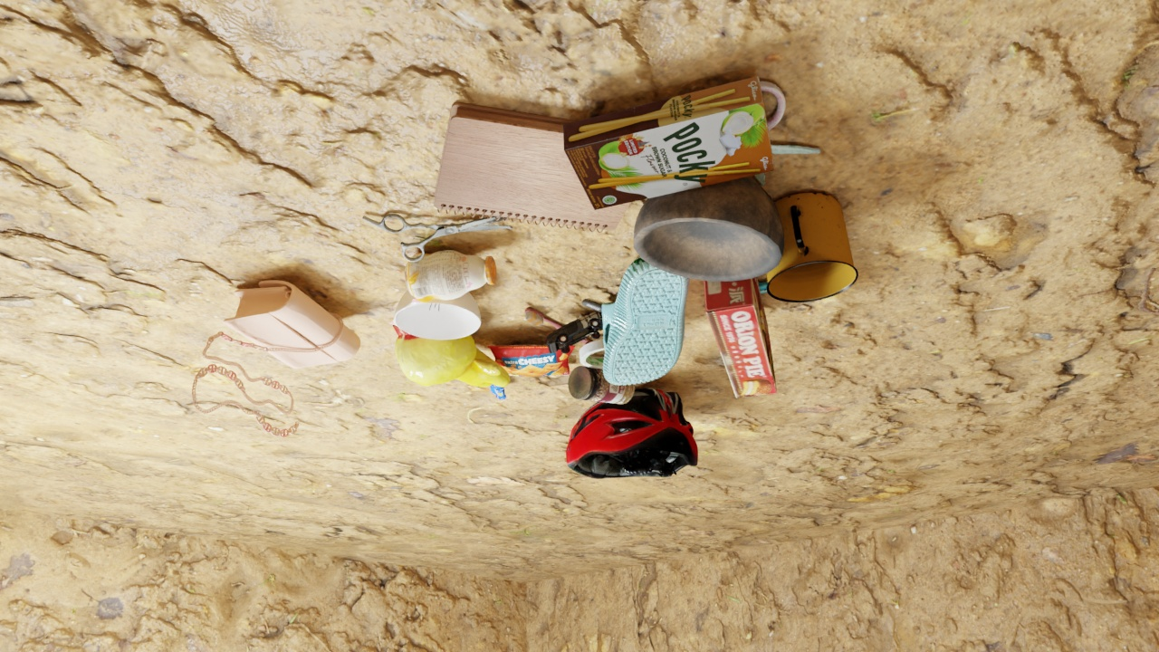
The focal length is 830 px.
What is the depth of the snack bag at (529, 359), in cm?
131.2
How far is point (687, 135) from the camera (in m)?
0.790
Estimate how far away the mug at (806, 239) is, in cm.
94.8
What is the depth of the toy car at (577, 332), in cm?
121.0
